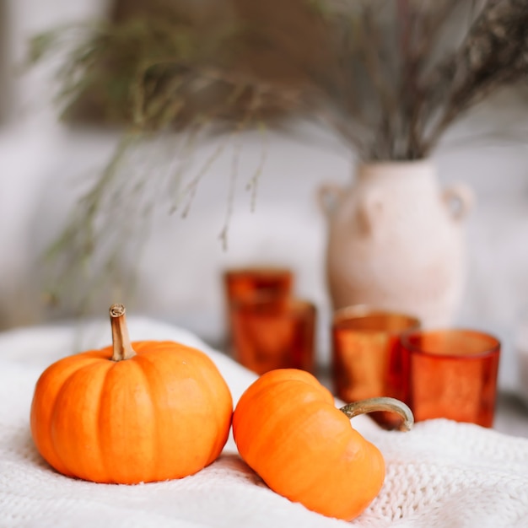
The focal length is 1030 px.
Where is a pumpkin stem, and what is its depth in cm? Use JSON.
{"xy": [381, 406], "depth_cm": 49.0}
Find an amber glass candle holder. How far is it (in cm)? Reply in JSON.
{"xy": [369, 356], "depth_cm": 60.6}
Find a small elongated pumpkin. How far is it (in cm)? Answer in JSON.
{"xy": [132, 411], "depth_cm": 47.6}
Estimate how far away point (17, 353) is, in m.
0.660
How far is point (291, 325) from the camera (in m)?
0.657
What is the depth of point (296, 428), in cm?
47.0
